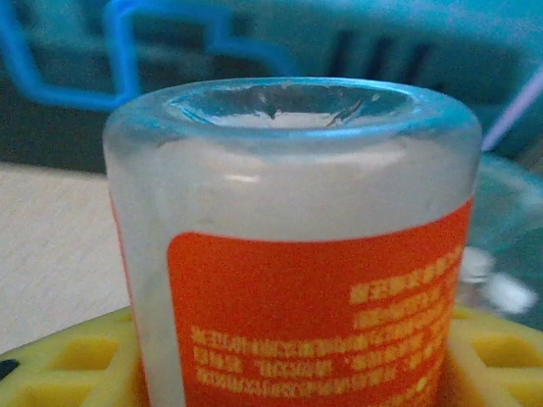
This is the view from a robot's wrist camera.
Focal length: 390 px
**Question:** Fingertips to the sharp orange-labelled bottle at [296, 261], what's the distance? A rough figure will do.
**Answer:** Approx. 5 cm.

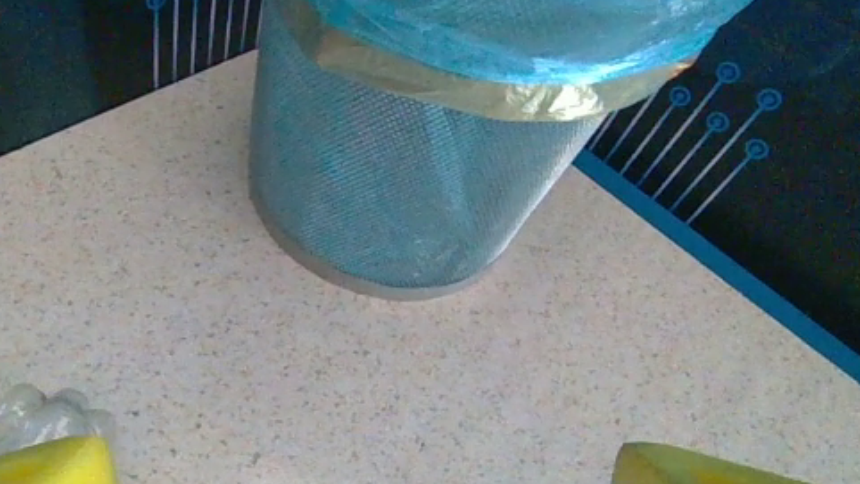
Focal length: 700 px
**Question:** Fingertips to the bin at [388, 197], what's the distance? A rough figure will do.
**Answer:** Approx. 33 cm.

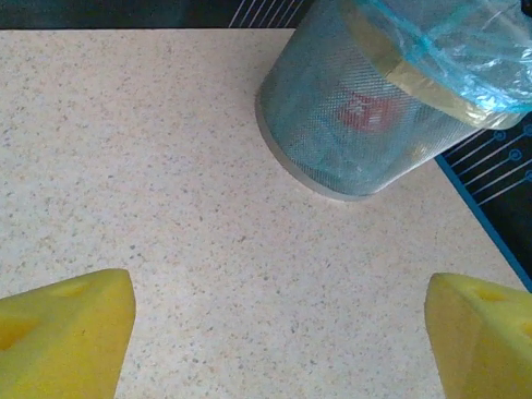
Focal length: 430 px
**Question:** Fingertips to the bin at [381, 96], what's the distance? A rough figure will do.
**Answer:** Approx. 33 cm.

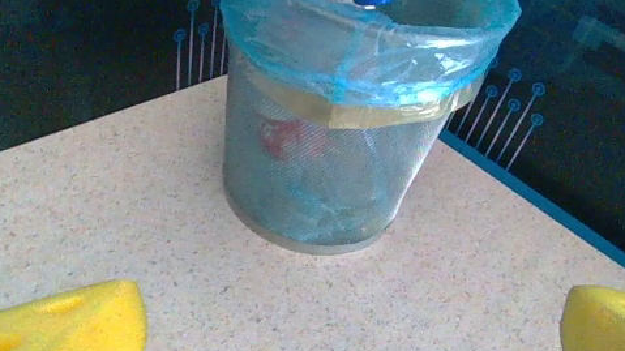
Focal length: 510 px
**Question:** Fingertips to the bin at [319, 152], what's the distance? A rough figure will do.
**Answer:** Approx. 35 cm.

